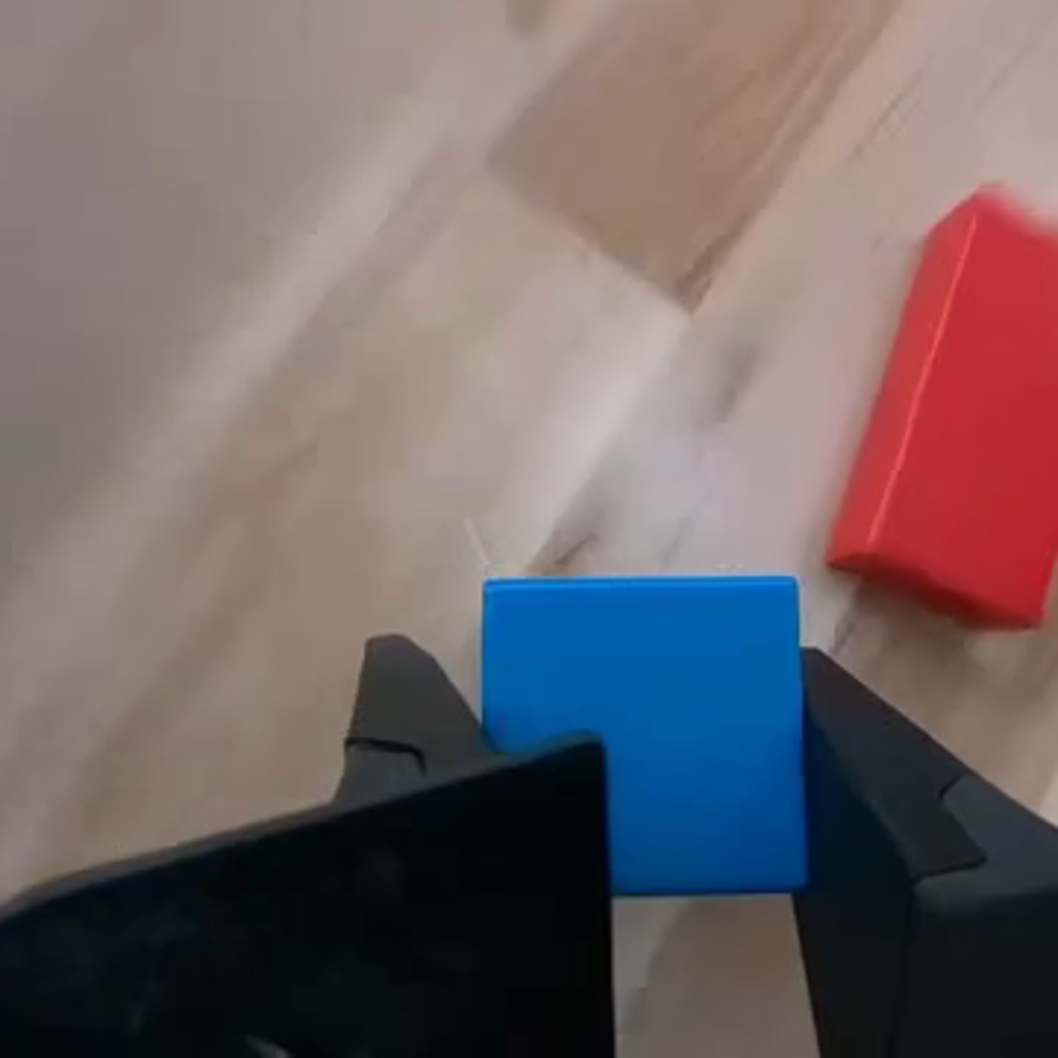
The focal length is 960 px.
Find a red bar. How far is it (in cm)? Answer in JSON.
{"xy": [971, 459], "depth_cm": 13.8}
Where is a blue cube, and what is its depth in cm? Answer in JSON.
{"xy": [650, 659], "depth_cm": 8.9}
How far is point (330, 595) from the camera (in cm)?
12.8
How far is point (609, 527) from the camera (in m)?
0.139
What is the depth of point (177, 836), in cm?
12.0
